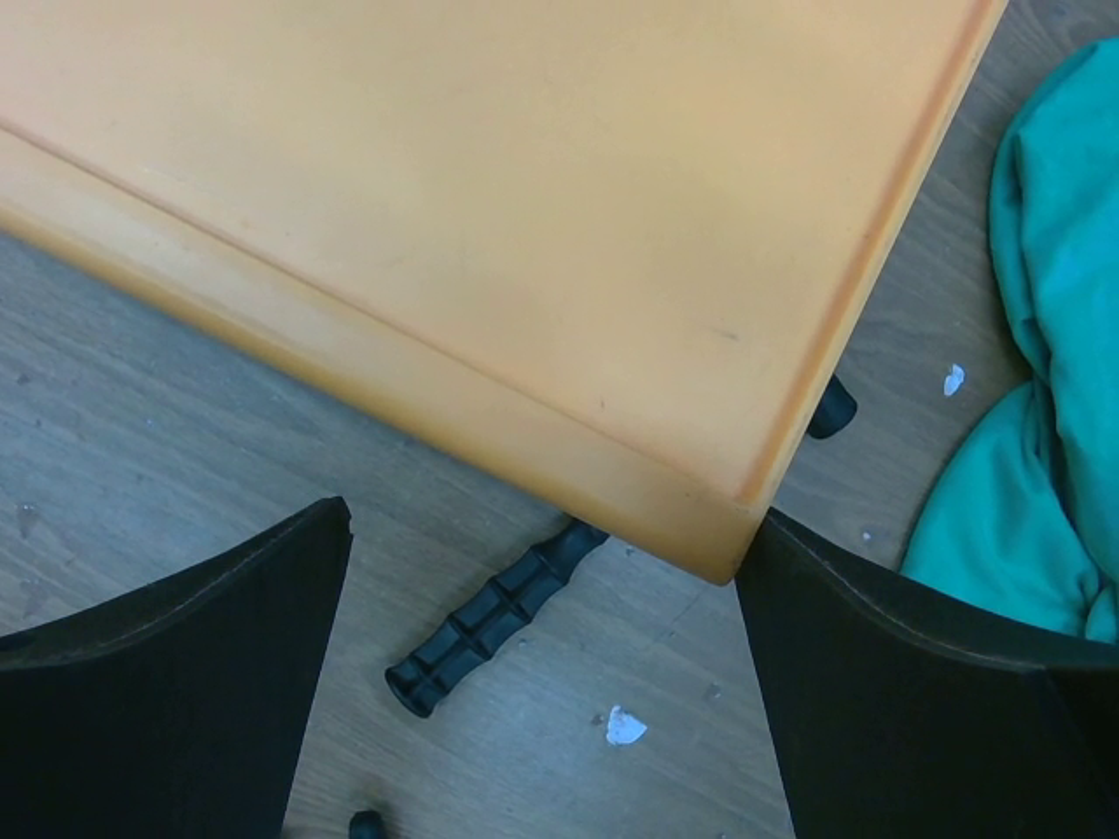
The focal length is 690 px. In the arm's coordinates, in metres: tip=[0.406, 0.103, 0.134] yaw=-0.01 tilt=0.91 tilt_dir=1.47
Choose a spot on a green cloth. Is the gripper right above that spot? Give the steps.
Green cloth: at (1016, 537)
Spot straight below the gripper: (536, 513)
Gap right in the picture ≈ 0.204 m
Gap up in the picture ≈ -0.024 m
Picture right, in the arm's axes = (cos(yaw), sin(yaw)) = (cos(-0.01), sin(-0.01)) = (1.000, -0.010)
Picture up, in the arm's axes = (-sin(yaw), cos(yaw)) = (0.010, 1.000)
Move = gap right * picture right + gap up * picture up = 0.204 * (1.000, -0.010) + (-0.024) * (0.010, 1.000) = (0.204, -0.026) m
New position = tip + move = (0.406, 0.103) + (0.204, -0.026) = (0.610, 0.077) m
Length of the move = sqrt(0.204^2 + (-0.026)^2) = 0.206 m
Lined up (within 0.02 m)? 0.206 >= 0.02, so no
